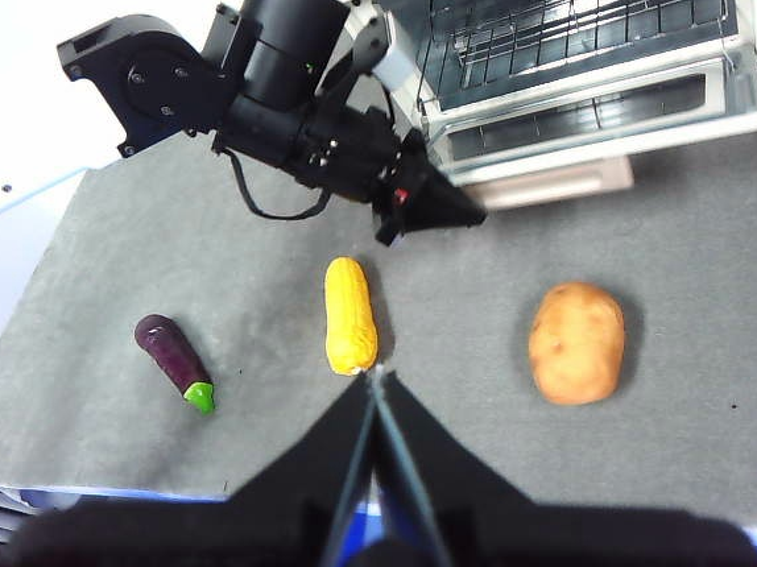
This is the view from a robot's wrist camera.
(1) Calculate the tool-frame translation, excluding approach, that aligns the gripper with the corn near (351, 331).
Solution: 2.5 cm to the left, 16.5 cm down
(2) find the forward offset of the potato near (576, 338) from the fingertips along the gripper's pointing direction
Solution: 23.7 cm
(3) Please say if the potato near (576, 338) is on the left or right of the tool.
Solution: right
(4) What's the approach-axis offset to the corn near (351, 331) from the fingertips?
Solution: 34.6 cm
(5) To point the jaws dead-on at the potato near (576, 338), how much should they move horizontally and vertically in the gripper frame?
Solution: 13.1 cm to the right, 11.3 cm down
